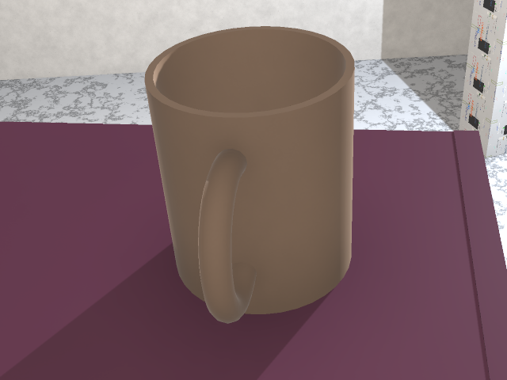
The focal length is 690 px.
Tell me: the spot at (179, 279) or the spot at (306, 169), which is nearer the camera?
Options: the spot at (179, 279) | the spot at (306, 169)
the spot at (306, 169)
Tell me: the spot at (104, 197) or the mug near (271, 157), which is nearer the camera?
Options: the mug near (271, 157) | the spot at (104, 197)
the mug near (271, 157)
Tell me: the spot at (62, 244) or the spot at (71, 78), which is nearer the camera?
Options: the spot at (71, 78) | the spot at (62, 244)
the spot at (62, 244)
Tell me: the spot at (173, 357) or the spot at (388, 184), which is nearer the camera?
Options: the spot at (173, 357) | the spot at (388, 184)
the spot at (173, 357)
I'm wondering how far the mug near (271, 157) is from the spot at (173, 357).
Options: 5.5 cm | 8.2 cm
8.2 cm
